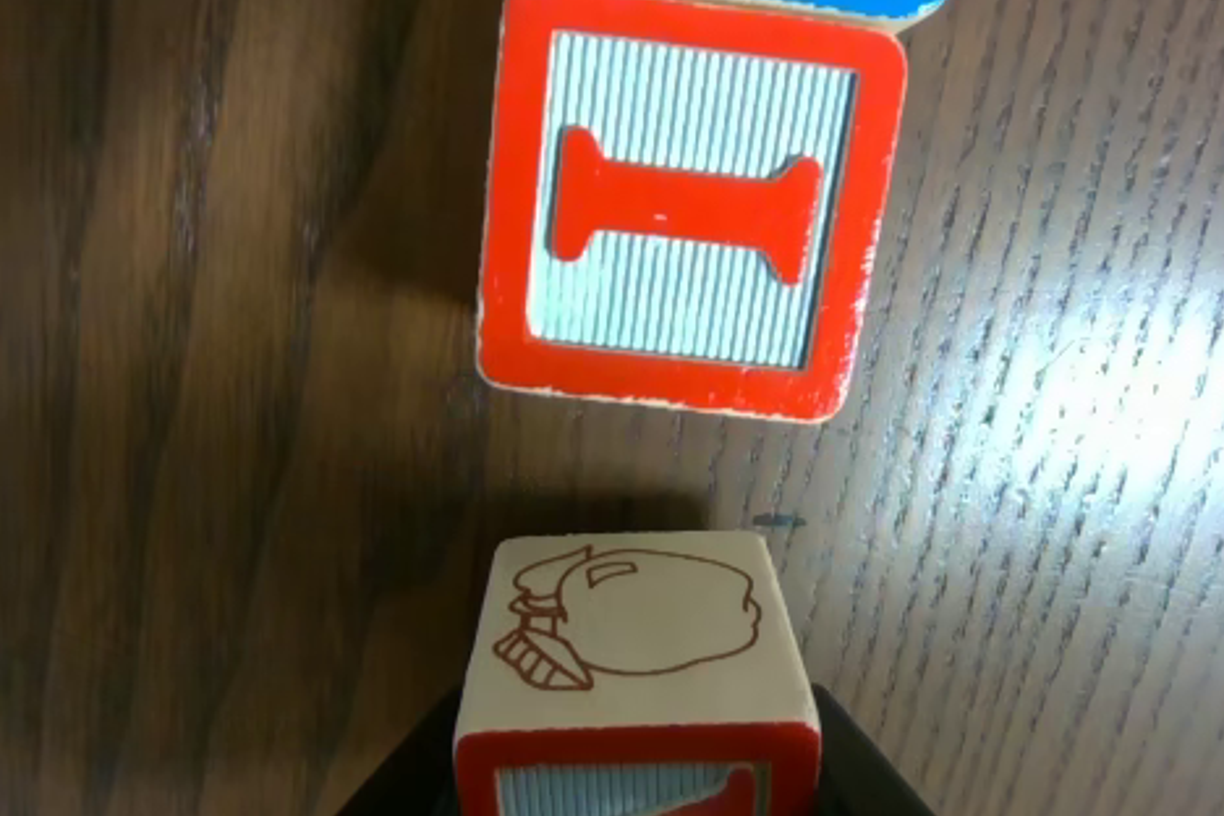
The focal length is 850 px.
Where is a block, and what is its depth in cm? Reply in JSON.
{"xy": [639, 738], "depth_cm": 6.9}
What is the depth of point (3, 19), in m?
0.086
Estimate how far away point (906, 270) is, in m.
0.096
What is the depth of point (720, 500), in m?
0.102
